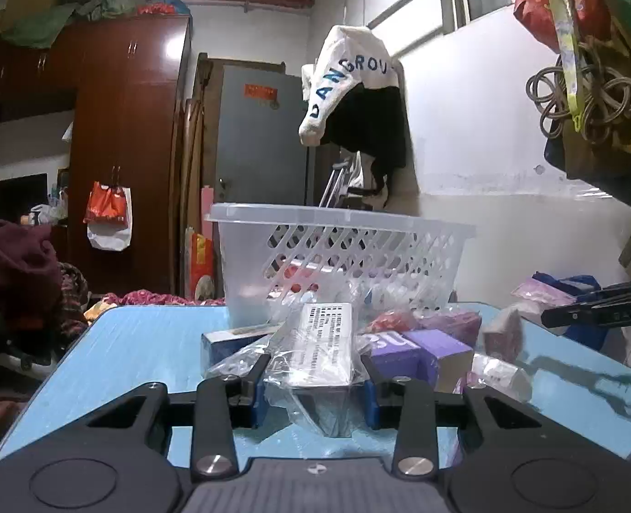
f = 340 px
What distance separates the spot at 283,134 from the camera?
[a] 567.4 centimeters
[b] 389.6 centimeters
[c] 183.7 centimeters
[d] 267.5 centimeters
d
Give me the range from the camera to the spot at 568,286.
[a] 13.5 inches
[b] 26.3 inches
b
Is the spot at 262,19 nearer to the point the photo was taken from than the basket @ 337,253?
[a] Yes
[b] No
b
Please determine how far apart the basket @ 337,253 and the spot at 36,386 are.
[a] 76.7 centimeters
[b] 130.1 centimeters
a
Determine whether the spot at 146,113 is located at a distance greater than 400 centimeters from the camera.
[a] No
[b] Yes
a
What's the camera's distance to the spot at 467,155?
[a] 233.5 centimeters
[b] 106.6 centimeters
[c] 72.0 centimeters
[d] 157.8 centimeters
b
